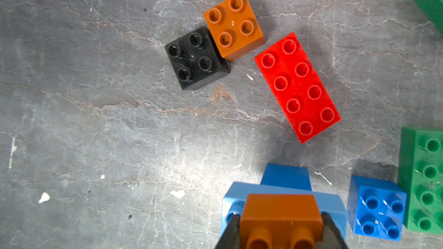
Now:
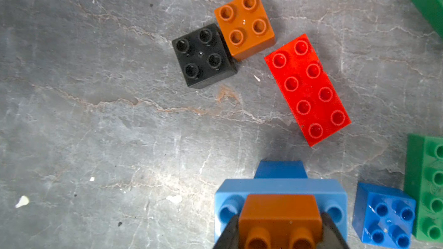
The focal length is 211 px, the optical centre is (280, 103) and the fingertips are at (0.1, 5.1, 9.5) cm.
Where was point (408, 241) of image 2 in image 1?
[398, 232]
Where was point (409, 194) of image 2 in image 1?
[401, 186]
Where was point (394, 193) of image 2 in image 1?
[386, 186]
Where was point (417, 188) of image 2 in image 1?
[409, 182]
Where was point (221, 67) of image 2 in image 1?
[213, 69]
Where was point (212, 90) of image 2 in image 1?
[207, 91]
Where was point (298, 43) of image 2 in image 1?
[286, 42]
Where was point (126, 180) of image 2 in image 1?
[132, 177]
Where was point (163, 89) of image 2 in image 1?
[161, 91]
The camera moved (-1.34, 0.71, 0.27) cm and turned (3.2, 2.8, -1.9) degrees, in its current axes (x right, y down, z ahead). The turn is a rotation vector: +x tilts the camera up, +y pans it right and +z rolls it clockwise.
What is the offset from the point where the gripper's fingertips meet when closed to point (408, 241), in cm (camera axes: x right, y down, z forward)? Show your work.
Same point in image 1: (398, 232)
Lens distortion: small
With the camera's turn undone = (398, 232) rotated by (-3.2, -2.8, 1.9) degrees = (384, 249)
Shift in x = 384 - 408 = -24 px
Pixels from centre = 384 - 280 = 104 px
Depth = (focal length · move right - pixels from centre · move ahead) / shift = (211 · (-1.34) - 104 · 0.27) / (-24) = (-282.74 - 28.08) / (-24) = -310.82 / (-24) = 13.0 cm
Right of the camera ≈ 7.9 cm
Down from the camera ≈ 8.0 cm
From the fingertips = (right, down, depth) - fingertips = (7.9, 8.0, 13.0) - (0.1, 5.1, 9.5) = (7.8, 2.9, 3.5) cm
Between the fingers? no
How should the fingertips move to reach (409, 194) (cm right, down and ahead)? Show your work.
Same point in image 1: (401, 186)
Lens distortion: small
With the camera's turn undone = (401, 186) rotated by (-3.2, -2.8, 1.9) degrees = (387, 201)
Shift in x = 387 - 409 = -22 px
Pixels from centre = 387 - 280 = 107 px
Depth = (focal length · move right - pixels from centre · move ahead) / shift = (211 · (-1.34) - 107 · 0.27) / (-22) = (-282.74 - 28.89) / (-22) = -311.63 / (-22) = 14.2 cm
Right of the camera ≈ 8.8 cm
Down from the camera ≈ 5.7 cm
From the fingertips = (right, down, depth) - fingertips = (8.8, 5.7, 14.2) - (0.1, 5.1, 9.5) = (8.7, 0.6, 4.7) cm
Between the fingers? no
